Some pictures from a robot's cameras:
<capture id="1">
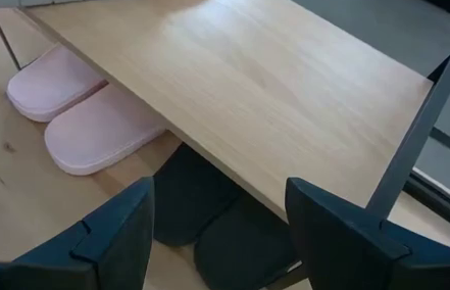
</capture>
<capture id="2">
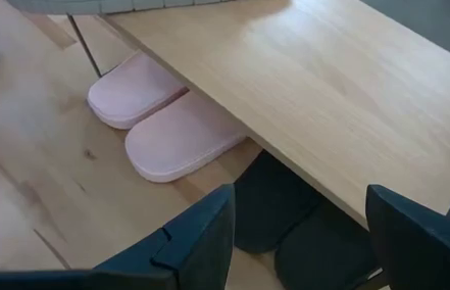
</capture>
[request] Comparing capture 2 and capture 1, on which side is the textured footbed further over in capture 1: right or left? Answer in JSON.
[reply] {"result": "left"}
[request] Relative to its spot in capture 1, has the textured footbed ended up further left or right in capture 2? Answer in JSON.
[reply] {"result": "right"}
